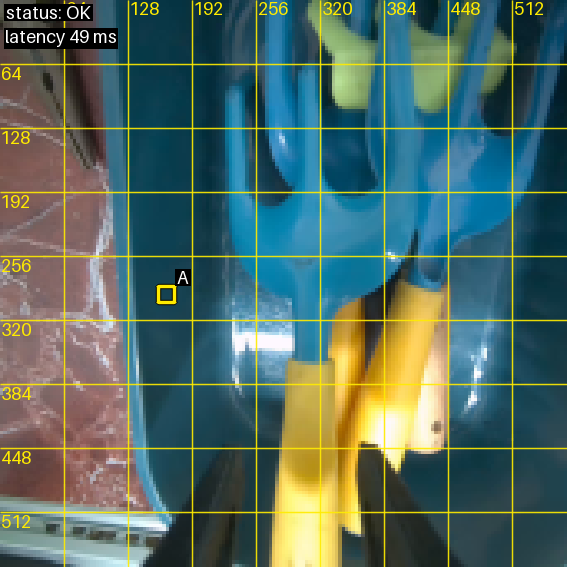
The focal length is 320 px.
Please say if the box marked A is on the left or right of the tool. I'm going with left.
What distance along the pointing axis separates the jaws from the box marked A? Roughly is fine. About 4 centimeters along the axis.
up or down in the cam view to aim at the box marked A Should be up.
